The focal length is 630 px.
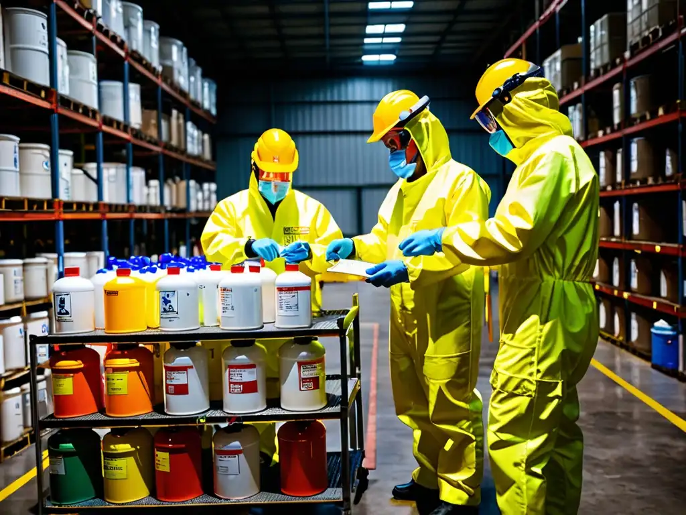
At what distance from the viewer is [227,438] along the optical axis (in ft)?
11.5

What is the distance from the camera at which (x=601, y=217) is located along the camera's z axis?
9562mm

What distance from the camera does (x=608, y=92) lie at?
9.96 meters

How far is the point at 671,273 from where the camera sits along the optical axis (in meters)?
7.36

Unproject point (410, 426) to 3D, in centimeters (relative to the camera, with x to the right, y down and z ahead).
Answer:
(43, 105, 391)

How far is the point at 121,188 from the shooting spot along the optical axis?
8375mm

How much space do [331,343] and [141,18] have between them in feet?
18.3

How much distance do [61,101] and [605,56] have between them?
23.0 feet

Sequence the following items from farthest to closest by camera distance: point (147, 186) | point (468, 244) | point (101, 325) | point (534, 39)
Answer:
point (534, 39) → point (147, 186) → point (101, 325) → point (468, 244)

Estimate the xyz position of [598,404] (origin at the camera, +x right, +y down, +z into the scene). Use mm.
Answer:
(2558, 1465, 6258)

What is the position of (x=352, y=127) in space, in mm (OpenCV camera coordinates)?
(301, -4018, 19375)

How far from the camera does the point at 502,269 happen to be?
327 centimetres

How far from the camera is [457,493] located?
3.62 metres

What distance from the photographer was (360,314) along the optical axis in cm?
1242

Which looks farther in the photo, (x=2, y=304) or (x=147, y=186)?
(x=147, y=186)

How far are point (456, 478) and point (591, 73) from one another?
7538mm

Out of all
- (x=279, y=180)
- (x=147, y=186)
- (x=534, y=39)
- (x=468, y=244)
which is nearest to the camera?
(x=468, y=244)

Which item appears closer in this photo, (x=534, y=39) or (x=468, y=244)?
(x=468, y=244)

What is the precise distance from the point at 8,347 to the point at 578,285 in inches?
178

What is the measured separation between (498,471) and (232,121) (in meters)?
17.3

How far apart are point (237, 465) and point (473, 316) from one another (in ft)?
5.21

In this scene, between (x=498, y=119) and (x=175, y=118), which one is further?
(x=175, y=118)

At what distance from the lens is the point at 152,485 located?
3596mm
